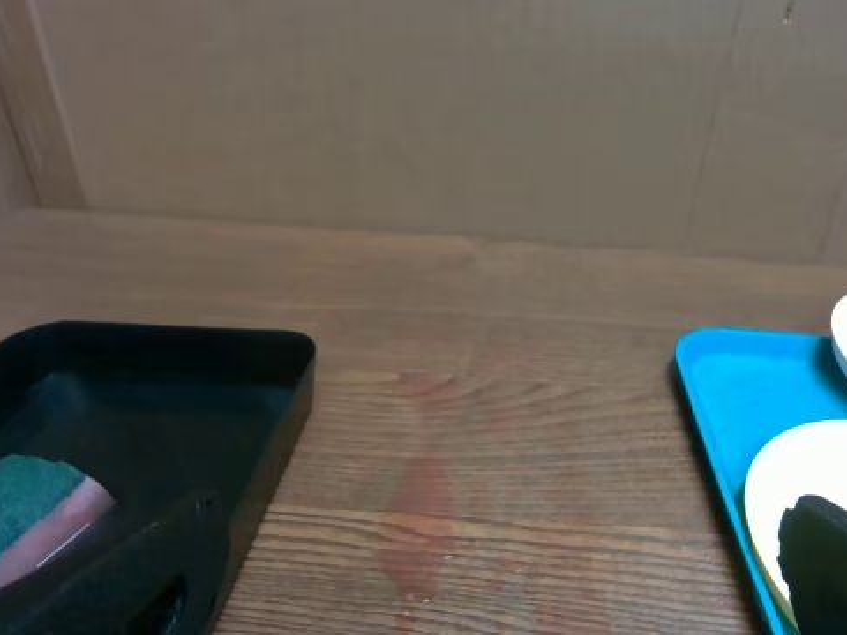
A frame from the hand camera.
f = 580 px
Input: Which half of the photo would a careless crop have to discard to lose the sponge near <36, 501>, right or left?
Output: Left
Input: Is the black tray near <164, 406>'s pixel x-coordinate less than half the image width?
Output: Yes
